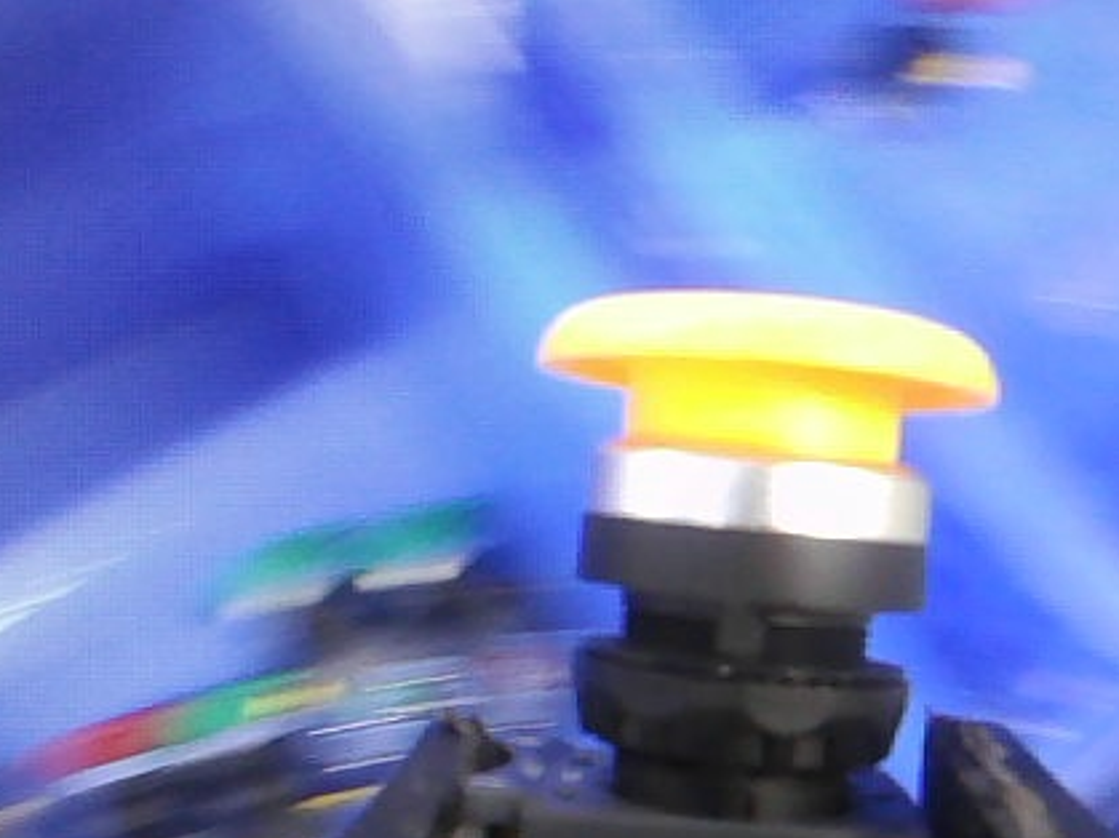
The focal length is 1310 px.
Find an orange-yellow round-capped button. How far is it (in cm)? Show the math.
Pixel: (775, 374)
Opposite edges: (540, 353), (994, 396)
Span in pixels = √((994 - 540)² + (396 - 353)²) = 456 px
Real span ≈ 3.6 cm
Depth = focal length × real span / span in pixels = 1310 × 3.6 / 456 = 10.3 cm
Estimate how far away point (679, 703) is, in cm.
9.4
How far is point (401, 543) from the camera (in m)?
0.395
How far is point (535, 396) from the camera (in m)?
0.318
